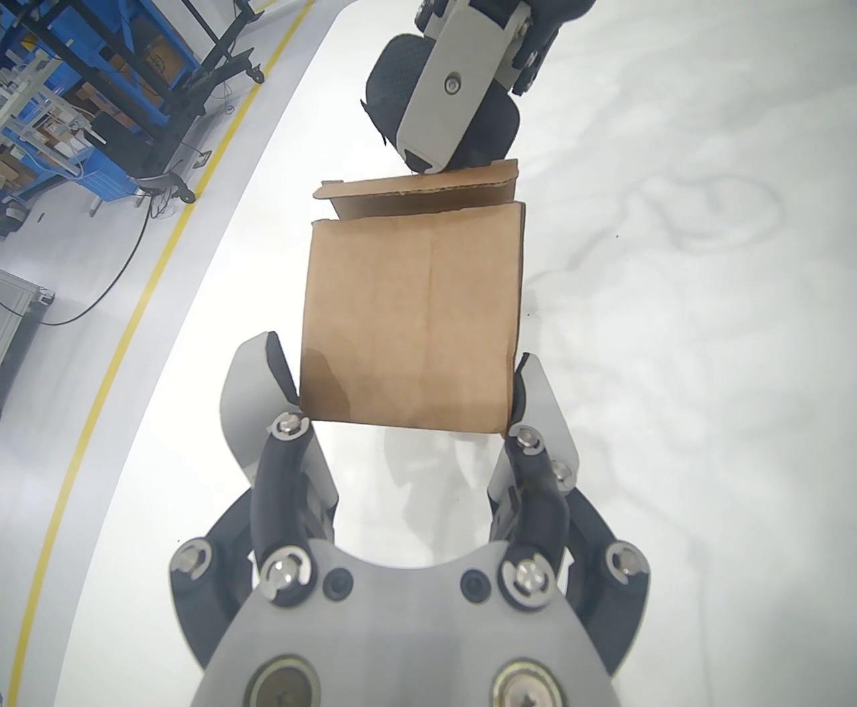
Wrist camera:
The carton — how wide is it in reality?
8.0 centimetres
